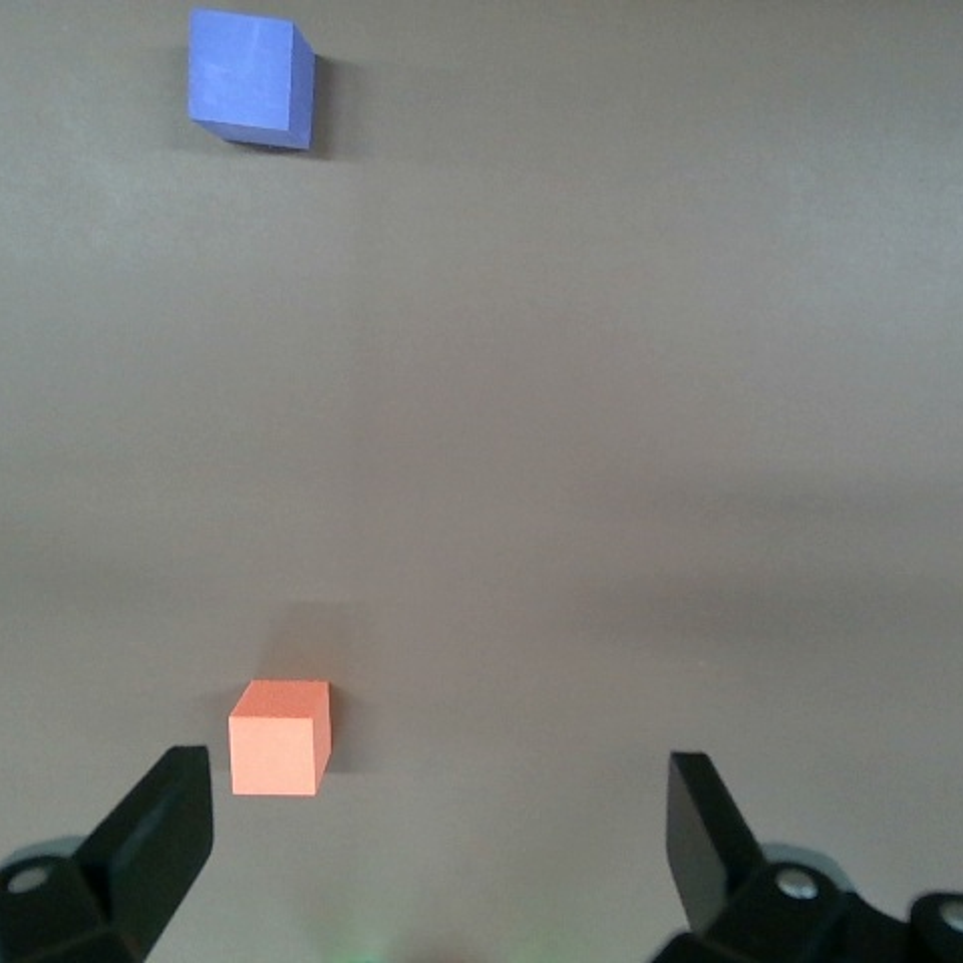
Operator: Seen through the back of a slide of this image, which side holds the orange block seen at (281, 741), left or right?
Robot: right
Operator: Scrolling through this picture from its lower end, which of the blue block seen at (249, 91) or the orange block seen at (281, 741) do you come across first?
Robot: the orange block
